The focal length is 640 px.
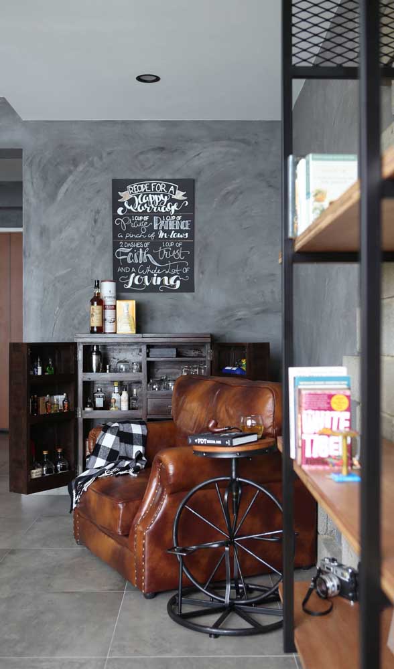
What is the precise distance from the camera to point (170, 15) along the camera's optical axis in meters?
3.43

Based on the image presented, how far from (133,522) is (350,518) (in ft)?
6.63

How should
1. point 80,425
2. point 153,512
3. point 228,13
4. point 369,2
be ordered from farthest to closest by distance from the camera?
1. point 80,425
2. point 228,13
3. point 153,512
4. point 369,2

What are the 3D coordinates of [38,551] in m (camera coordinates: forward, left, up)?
(3.51, 0.87, -1.20)

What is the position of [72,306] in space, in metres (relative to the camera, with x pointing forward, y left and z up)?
(5.12, 1.00, 0.22)

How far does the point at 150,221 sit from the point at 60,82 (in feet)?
4.03

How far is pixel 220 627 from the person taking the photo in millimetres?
2551

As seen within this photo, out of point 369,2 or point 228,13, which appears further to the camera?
point 228,13

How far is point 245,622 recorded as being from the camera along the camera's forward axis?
2611 millimetres

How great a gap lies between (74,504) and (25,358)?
1.17 metres

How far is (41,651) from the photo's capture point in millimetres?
2367

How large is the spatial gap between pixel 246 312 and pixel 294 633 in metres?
3.46

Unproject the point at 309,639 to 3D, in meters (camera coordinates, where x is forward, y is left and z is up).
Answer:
(1.70, -0.30, -0.81)

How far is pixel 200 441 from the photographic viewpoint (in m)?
2.59

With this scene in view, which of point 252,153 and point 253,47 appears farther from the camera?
point 252,153

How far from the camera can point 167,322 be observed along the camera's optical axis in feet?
16.7

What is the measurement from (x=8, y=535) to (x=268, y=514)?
168 cm

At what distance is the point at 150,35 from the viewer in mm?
3670

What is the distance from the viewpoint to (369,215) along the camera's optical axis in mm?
952

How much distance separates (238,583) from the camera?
2.88 m

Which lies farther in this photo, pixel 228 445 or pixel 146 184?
pixel 146 184

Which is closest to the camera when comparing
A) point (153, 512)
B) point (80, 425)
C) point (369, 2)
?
point (369, 2)

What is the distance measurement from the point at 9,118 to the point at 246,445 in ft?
12.4
